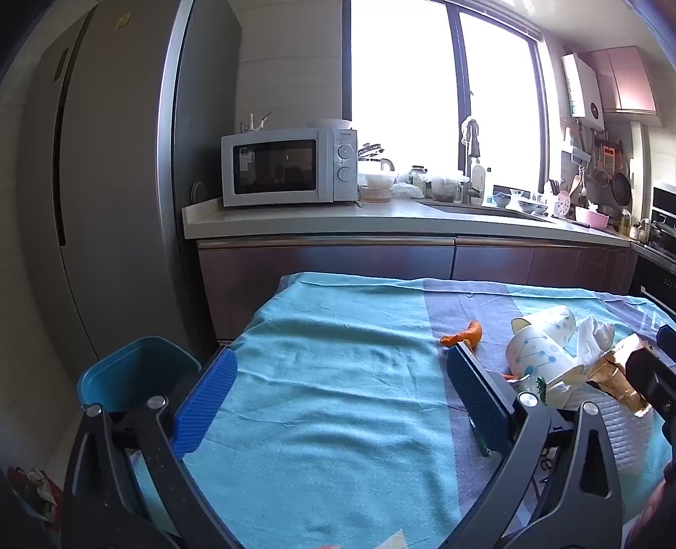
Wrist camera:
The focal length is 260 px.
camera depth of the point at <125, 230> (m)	0.498
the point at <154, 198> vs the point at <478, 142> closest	point at <154, 198>
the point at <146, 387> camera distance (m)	0.323
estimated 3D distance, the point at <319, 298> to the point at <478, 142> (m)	0.959
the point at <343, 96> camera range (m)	1.062
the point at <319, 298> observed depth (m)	0.400
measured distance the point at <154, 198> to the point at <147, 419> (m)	0.619
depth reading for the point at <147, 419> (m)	0.054
